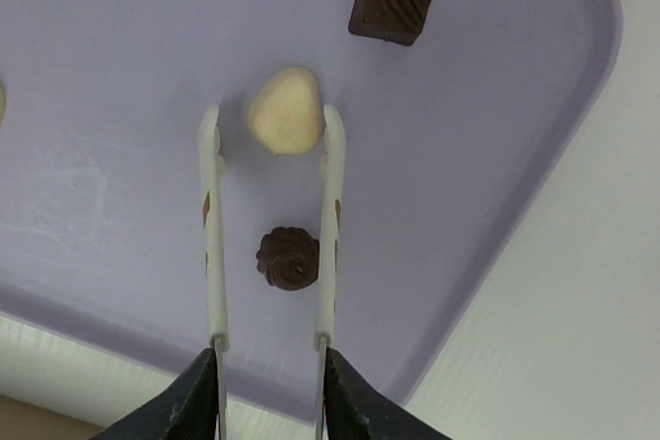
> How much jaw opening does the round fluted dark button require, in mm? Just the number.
27
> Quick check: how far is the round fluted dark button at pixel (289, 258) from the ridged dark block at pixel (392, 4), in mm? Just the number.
101
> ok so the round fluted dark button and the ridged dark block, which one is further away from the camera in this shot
round fluted dark button
